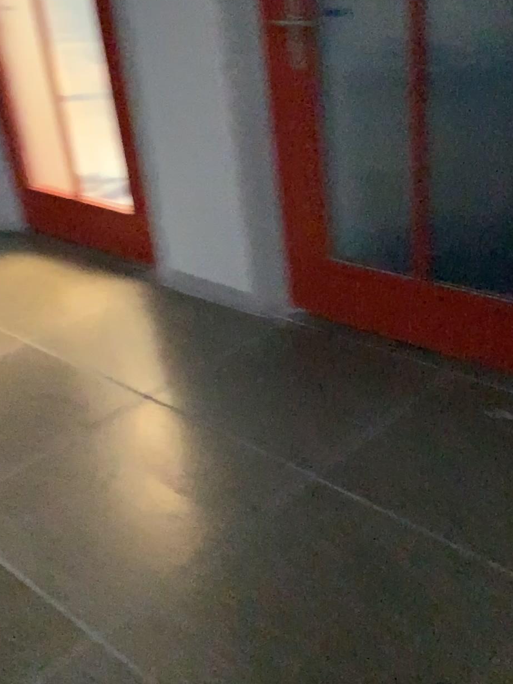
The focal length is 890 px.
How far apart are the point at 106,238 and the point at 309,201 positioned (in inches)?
48.5

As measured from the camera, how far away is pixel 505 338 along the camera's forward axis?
8.35 feet

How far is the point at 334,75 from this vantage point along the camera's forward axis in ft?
10.4

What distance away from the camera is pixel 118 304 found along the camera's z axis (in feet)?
11.1

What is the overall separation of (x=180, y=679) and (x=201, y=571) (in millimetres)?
304

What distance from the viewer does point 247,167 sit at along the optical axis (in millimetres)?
2941

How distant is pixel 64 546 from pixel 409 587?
83 cm

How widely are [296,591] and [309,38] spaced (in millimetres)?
1620

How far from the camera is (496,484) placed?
2.16 metres

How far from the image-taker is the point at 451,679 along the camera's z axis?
1.66m

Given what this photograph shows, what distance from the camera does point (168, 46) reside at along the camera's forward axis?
118 inches

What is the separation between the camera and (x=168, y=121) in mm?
3153

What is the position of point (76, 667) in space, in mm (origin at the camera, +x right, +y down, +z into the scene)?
(-359, 650, 1806)

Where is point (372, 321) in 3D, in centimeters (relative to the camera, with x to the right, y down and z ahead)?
(38, -7, 288)

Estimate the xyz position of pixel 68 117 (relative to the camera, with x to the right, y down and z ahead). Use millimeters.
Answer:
(-806, -963, 3806)

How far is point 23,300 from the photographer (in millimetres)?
3518

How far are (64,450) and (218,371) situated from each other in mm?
563
